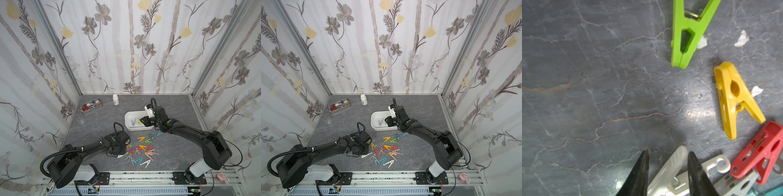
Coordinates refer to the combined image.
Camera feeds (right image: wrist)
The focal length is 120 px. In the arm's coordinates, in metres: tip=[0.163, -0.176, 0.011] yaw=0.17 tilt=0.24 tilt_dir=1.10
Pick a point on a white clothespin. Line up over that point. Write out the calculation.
White clothespin: pixel (670, 166)
Where the gripper would land: (666, 150)
Gap right in the picture ~ 0.002 m
Gap up in the picture ~ -0.011 m
Picture right, in the arm's axes = (cos(yaw), sin(yaw)) = (cos(0.17), sin(0.17)) = (0.986, 0.169)
Picture up, in the arm's axes = (-sin(yaw), cos(yaw)) = (-0.169, 0.986)
Move = gap right * picture right + gap up * picture up = 0.002 * (0.986, 0.169) + (-0.011) * (-0.169, 0.986) = (0.004, -0.011) m
New position = tip + move = (0.163, -0.176) + (0.004, -0.011) = (0.167, -0.187) m
Distance to move = sqrt(0.004**2 + (-0.011)**2) = 0.012 m
Lined up to begin with (within 0.02 m)? 0.012 < 0.02, so yes
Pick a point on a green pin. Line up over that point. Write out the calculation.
Green pin: pixel (687, 29)
Where the gripper would land: (666, 150)
Gap right in the picture ~ 0.012 m
Gap up in the picture ~ 0.086 m
Picture right, in the arm's axes = (cos(yaw), sin(yaw)) = (cos(0.17), sin(0.17)) = (0.986, 0.169)
Picture up, in the arm's axes = (-sin(yaw), cos(yaw)) = (-0.169, 0.986)
Move = gap right * picture right + gap up * picture up = 0.012 * (0.986, 0.169) + 0.086 * (-0.169, 0.986) = (-0.003, 0.087) m
New position = tip + move = (0.163, -0.176) + (-0.003, 0.087) = (0.160, -0.089) m
Distance to move = sqrt((-0.003)**2 + 0.087**2) = 0.087 m
Lined up to begin with (within 0.02 m)? 0.087 >= 0.02, so no
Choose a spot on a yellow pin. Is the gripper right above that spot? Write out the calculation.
Yellow pin: pixel (732, 100)
Where the gripper would land: (666, 150)
Gap right in the picture ~ 0.044 m
Gap up in the picture ~ 0.044 m
Picture right, in the arm's axes = (cos(yaw), sin(yaw)) = (cos(0.17), sin(0.17)) = (0.986, 0.169)
Picture up, in the arm's axes = (-sin(yaw), cos(yaw)) = (-0.169, 0.986)
Move = gap right * picture right + gap up * picture up = 0.044 * (0.986, 0.169) + 0.044 * (-0.169, 0.986) = (0.036, 0.051) m
New position = tip + move = (0.163, -0.176) + (0.036, 0.051) = (0.199, -0.125) m
Distance to move = sqrt(0.036**2 + 0.051**2) = 0.062 m
Lined up (within 0.02 m)? 0.062 >= 0.02, so no
